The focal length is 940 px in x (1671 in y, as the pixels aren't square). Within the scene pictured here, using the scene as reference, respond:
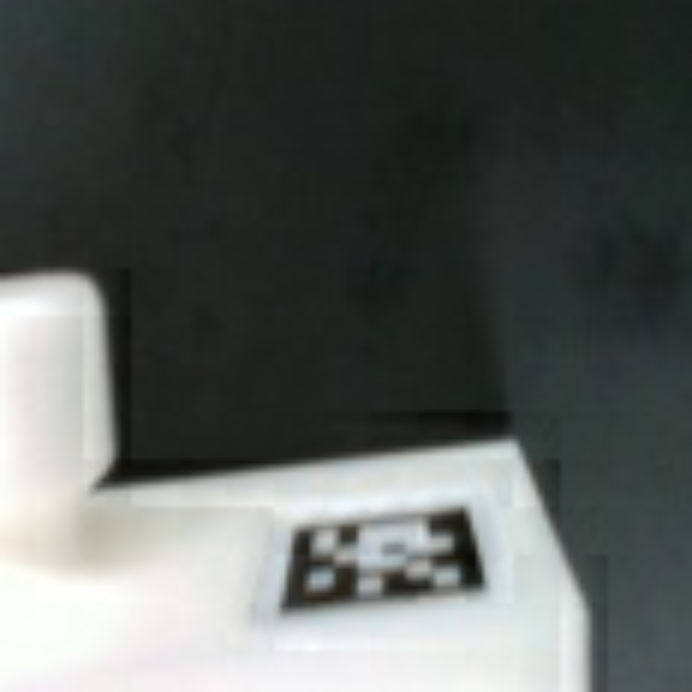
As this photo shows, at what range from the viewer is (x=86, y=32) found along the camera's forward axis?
11.8 cm

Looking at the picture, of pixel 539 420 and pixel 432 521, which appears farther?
pixel 539 420

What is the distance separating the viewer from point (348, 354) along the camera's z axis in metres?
0.121

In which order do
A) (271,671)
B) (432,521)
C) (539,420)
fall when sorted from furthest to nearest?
(539,420)
(432,521)
(271,671)

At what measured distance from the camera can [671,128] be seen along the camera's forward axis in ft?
0.383

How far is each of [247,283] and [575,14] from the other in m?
0.045

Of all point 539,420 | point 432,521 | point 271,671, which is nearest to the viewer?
point 271,671

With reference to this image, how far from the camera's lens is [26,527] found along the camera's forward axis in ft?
0.318

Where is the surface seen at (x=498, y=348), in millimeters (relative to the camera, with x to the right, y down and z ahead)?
(20, 0, 120)

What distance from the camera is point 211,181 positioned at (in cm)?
12.0

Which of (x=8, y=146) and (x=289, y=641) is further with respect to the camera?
(x=8, y=146)

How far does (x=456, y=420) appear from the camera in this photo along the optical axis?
0.399 ft

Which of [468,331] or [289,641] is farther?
[468,331]

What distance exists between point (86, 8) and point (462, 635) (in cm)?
6.8

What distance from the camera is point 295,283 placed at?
12.1 cm

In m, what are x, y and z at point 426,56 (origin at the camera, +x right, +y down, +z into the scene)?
(0.010, -0.020, 0.117)

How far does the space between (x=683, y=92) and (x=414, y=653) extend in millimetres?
61

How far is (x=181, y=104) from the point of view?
0.119 m

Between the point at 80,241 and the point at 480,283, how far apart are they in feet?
0.166

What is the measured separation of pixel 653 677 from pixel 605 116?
43mm

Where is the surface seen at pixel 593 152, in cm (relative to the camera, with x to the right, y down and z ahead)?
(3.1, -1.4, 11.7)

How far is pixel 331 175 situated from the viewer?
0.119m
